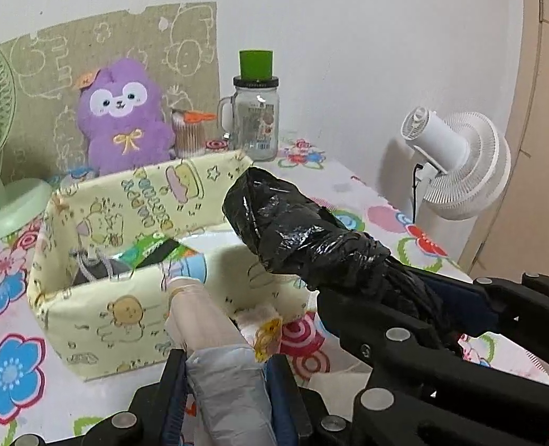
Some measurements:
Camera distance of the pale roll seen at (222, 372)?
About 10.3 centimeters.
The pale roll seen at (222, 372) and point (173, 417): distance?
Approximately 2.9 centimeters.
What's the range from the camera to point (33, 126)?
Somewhere near 45.1 centimeters.
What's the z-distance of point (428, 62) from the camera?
About 74.2 centimeters.
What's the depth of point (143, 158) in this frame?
Looks like 45.2 centimeters.
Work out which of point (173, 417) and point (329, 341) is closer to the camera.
Point (173, 417) is closest.
